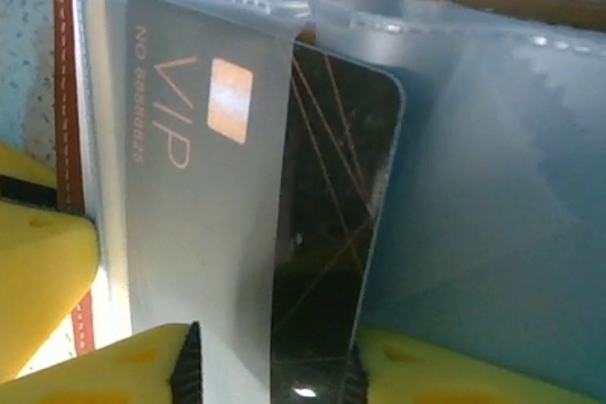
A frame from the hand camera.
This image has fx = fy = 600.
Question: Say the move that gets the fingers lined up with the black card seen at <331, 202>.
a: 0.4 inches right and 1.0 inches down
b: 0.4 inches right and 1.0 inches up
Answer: b

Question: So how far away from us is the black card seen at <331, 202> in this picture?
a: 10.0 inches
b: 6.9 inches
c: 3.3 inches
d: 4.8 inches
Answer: c

